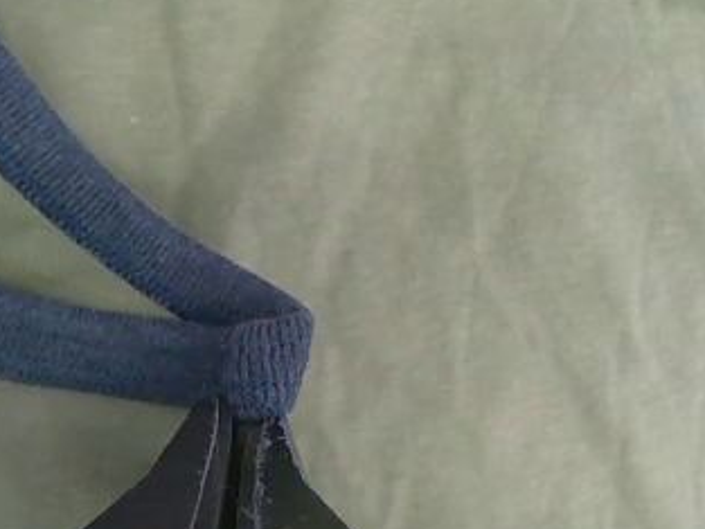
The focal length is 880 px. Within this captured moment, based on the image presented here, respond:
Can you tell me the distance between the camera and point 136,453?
0.575 feet

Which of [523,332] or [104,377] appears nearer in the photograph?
[104,377]

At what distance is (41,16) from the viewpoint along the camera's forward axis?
0.163m

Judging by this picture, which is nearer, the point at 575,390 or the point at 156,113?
the point at 156,113

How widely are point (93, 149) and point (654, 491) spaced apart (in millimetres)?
167

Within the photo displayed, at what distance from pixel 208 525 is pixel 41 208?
89 mm

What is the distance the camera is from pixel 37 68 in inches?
6.44

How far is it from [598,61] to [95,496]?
0.150 metres

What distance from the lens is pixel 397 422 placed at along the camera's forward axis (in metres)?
0.202

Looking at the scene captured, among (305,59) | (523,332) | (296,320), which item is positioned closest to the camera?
(296,320)

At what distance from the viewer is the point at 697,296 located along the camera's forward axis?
0.762 ft

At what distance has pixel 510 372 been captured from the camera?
21.2 centimetres

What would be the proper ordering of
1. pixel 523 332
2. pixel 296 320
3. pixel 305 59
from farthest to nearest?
pixel 523 332, pixel 305 59, pixel 296 320

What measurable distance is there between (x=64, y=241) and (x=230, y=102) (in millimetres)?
44

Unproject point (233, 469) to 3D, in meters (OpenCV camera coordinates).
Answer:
(-0.016, 0.027, 0.113)

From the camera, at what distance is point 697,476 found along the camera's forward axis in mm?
239

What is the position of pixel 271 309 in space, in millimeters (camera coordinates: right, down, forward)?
(-16, 9, 175)

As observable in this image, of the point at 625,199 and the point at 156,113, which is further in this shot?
the point at 625,199

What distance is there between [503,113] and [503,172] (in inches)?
0.52

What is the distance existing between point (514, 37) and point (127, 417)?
0.120 meters

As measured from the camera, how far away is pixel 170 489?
10.1cm

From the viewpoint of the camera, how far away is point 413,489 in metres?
0.206

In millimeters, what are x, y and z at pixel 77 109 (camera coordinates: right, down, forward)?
(-53, -30, 167)
